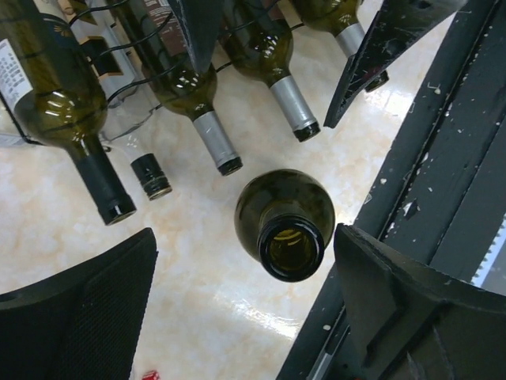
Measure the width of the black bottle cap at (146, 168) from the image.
About 2.8 centimetres
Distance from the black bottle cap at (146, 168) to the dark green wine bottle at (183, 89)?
About 9.5 centimetres
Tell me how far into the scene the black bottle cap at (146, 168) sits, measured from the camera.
About 37.7 centimetres
